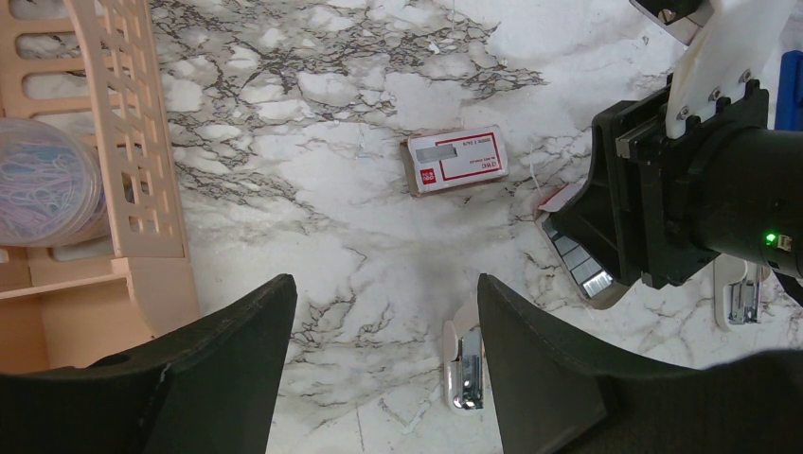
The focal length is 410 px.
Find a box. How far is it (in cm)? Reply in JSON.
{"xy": [458, 158], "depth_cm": 27.8}
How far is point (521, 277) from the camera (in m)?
0.300
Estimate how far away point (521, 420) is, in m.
0.095
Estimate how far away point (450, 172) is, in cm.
27.6
